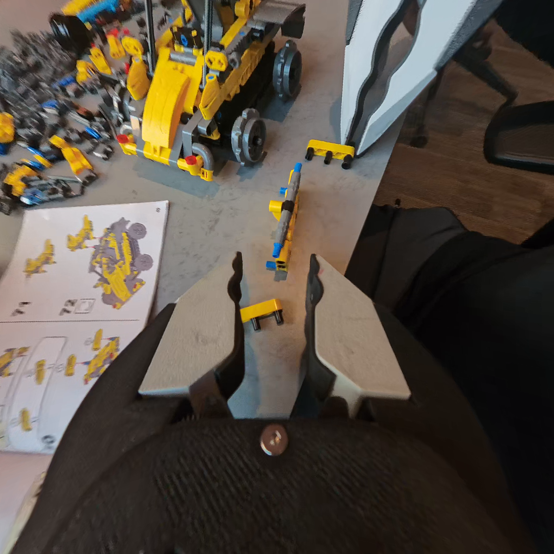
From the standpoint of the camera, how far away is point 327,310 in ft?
0.294

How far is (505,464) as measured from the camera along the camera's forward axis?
11.9 centimetres

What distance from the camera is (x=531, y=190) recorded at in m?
0.905

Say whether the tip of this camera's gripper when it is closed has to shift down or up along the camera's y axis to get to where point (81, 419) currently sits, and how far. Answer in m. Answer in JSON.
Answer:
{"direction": "down", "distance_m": 0.050}

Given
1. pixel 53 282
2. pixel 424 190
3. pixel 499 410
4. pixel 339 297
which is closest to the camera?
pixel 339 297

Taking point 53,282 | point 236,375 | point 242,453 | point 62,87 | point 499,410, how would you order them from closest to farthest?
point 242,453
point 236,375
point 499,410
point 53,282
point 62,87

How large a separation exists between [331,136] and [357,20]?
0.069 meters

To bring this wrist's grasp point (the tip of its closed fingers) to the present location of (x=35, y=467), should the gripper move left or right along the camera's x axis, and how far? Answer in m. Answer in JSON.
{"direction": "left", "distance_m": 0.142}

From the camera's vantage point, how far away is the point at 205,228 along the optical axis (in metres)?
0.187

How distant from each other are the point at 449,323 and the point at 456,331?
0.010 meters

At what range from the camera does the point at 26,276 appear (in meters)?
0.184

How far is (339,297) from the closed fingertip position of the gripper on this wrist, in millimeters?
67

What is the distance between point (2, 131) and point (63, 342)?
0.232 meters

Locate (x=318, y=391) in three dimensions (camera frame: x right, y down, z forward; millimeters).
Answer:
(13, 37, 75)

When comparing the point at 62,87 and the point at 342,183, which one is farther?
the point at 62,87

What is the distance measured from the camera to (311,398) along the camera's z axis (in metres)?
0.151

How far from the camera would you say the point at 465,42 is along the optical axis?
13.4 cm

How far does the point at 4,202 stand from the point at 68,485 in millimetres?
271

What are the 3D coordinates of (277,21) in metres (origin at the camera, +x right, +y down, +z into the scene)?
(0.000, -0.176, 0.160)

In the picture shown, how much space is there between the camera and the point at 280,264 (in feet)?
0.510

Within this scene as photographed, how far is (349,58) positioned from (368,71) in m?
0.017

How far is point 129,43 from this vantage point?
16.7 cm

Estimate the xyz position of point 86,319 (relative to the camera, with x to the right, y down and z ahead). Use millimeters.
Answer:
(-134, 30, 164)

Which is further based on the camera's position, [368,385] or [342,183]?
[342,183]

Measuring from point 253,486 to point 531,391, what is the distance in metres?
0.159

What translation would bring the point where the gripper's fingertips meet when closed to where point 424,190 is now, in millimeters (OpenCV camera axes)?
(603, -340, 796)

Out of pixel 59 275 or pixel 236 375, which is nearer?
pixel 236 375
